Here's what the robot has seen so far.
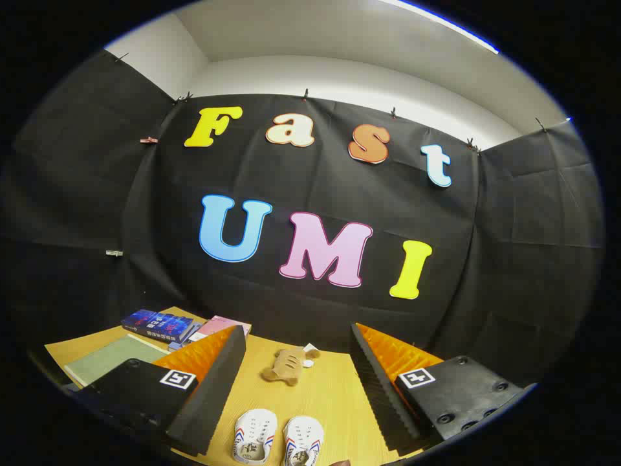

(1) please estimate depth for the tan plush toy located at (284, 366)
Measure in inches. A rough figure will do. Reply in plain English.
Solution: Somewhere near 21 in.
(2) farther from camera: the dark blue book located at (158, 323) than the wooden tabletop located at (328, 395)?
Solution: yep
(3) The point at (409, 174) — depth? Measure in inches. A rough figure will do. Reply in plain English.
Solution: The camera is 35 in from the point at (409, 174).
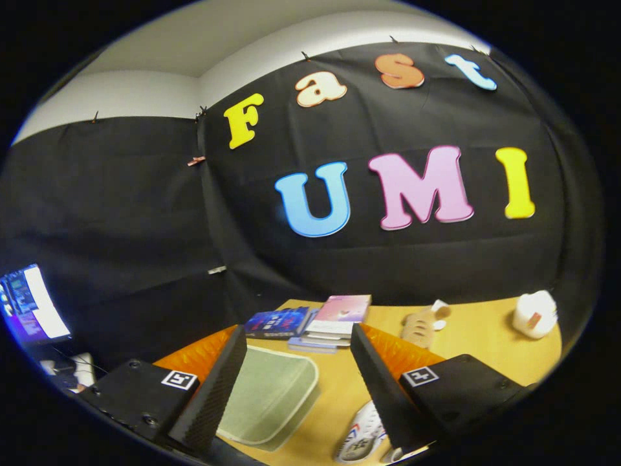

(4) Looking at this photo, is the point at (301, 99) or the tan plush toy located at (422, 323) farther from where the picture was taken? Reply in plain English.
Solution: The point at (301, 99) is further.
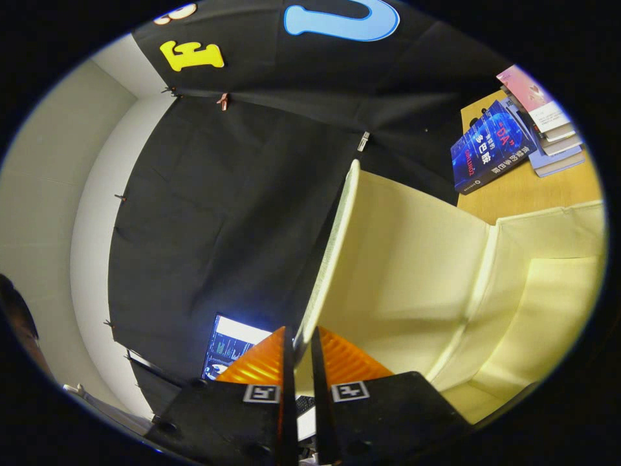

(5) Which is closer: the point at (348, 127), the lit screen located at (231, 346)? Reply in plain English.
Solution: The lit screen located at (231, 346) sits closer.
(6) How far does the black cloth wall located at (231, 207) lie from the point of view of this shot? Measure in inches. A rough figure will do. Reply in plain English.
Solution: 34 in.
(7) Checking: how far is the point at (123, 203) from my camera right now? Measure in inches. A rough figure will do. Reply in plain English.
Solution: I'd say 34 in.
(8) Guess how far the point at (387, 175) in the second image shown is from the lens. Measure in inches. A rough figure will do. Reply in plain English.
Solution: Around 29 in.
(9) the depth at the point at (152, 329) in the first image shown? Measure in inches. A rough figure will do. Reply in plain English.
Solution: Its depth is about 21 in.
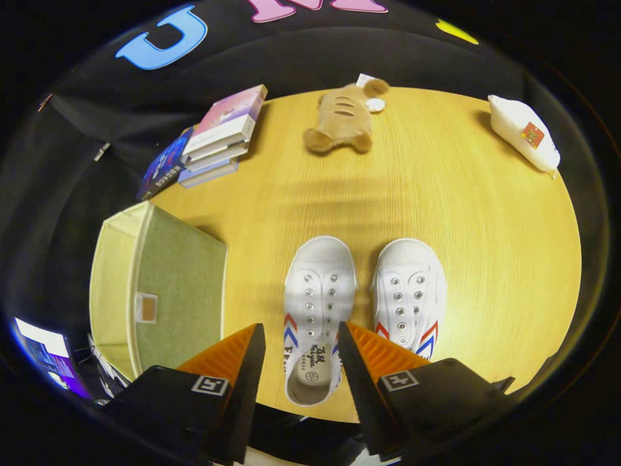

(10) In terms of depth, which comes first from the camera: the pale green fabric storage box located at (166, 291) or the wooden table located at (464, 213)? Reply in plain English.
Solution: Closer: the pale green fabric storage box
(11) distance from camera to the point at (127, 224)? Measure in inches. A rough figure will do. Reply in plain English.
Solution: Depth: 10 in.
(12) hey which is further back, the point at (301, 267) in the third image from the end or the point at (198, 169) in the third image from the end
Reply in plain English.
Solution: Probably the point at (198, 169) in the third image from the end.
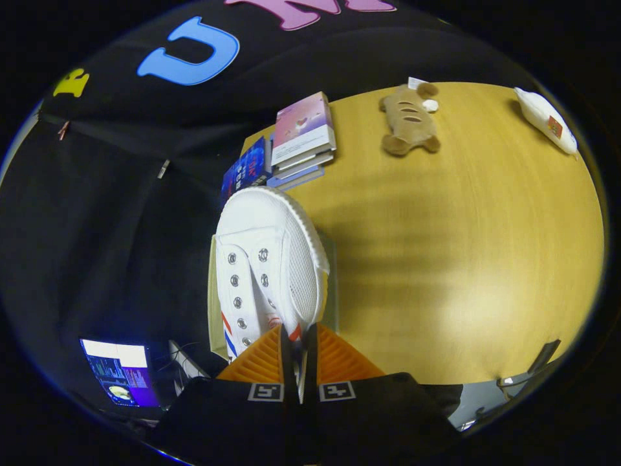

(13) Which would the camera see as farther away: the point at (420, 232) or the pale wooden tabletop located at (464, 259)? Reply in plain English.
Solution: The point at (420, 232) is further away.
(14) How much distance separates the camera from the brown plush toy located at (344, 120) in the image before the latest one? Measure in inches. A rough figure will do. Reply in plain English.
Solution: Roughly 12 in from the viewpoint.
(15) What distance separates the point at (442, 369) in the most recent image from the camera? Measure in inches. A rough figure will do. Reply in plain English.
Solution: Roughly 10 in from the viewpoint.
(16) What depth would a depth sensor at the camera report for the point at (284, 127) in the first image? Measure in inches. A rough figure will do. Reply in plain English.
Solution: Depth: 38 in.
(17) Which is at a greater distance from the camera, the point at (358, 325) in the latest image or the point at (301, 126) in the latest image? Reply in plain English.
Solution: The more distant is the point at (301, 126) in the latest image.
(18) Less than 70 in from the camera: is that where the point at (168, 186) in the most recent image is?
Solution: yep
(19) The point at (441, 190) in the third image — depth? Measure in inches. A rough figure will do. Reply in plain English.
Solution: About 34 in.
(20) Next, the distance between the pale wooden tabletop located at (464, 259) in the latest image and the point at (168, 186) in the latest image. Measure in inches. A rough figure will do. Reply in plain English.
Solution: Estimated: 48 in.
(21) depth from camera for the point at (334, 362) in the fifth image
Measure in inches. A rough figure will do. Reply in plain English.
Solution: It's roughly 3 in from the lens.
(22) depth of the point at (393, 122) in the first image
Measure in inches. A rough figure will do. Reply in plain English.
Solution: 36 in, roughly.
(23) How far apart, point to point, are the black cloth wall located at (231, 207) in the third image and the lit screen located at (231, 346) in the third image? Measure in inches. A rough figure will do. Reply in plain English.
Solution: 26 in or so.
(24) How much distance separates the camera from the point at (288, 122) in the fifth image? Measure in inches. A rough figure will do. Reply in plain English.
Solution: Roughly 20 in.
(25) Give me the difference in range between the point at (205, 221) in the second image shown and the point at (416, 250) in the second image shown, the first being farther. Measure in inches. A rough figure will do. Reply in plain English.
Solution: The point at (205, 221) in the second image shown is farther by 18 in.
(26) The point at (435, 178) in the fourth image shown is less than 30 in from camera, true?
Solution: yep
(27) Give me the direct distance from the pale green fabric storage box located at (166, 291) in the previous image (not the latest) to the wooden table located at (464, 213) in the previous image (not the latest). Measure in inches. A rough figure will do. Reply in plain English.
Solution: Around 17 in.
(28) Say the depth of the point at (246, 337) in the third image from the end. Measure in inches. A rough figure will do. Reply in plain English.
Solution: Roughly 26 in from the viewpoint.
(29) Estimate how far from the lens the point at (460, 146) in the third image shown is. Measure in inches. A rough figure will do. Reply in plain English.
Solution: I'd say 18 in.
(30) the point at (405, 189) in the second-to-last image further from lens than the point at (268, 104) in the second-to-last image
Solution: nope
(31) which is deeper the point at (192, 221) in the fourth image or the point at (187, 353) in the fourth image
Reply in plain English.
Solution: I'd go with the point at (192, 221) in the fourth image.
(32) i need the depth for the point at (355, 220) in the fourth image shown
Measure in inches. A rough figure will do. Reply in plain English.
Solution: The depth is 12 in.
